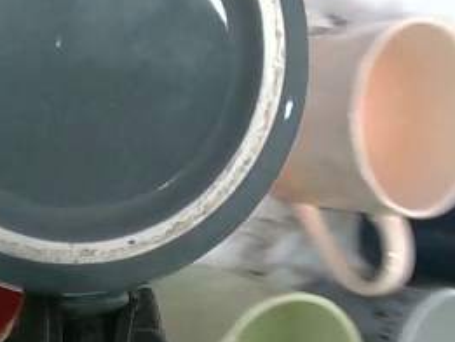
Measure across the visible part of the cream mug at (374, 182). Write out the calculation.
Actual size ≈ 12.8 cm
Edges: (345, 287), (421, 19)
Size in the image = √((421 − 345)² + (287 − 19)²) = 279 px
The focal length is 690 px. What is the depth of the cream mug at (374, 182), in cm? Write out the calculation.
Distance = focal length × actual size ÷ size in the image = 690 × 12.8 ÷ 279 = 31.7 cm
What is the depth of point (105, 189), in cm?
11.3
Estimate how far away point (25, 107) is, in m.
0.110
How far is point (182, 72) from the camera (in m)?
0.114
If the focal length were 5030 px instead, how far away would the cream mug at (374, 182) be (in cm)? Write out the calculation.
Distance = focal length × actual size ÷ size in the image = 5030 × 12.8 ÷ 279 = 230.8 cm
